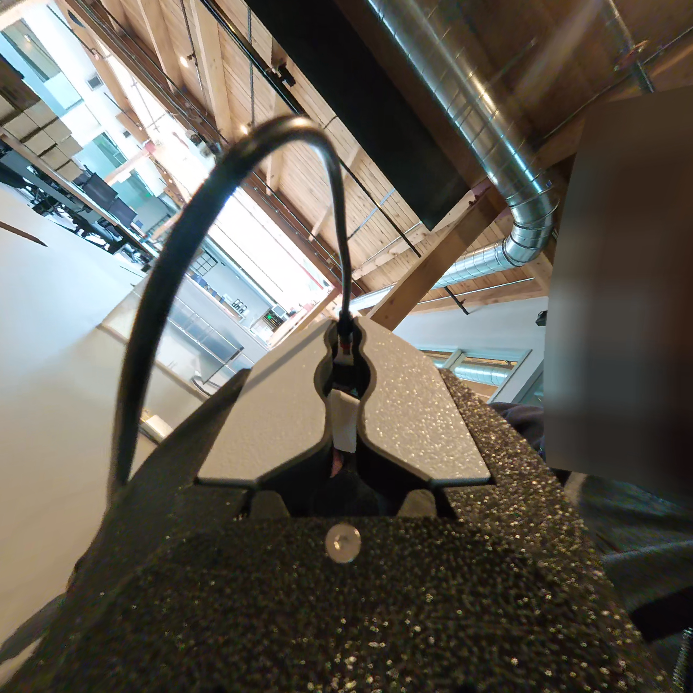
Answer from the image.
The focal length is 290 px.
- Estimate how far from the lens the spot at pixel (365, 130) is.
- Estimated at 2.08 m.
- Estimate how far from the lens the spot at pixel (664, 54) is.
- Estimated at 1.41 m.
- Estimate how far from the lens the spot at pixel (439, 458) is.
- Estimated at 0.07 m.
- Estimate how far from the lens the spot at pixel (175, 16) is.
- Estimated at 4.26 m.
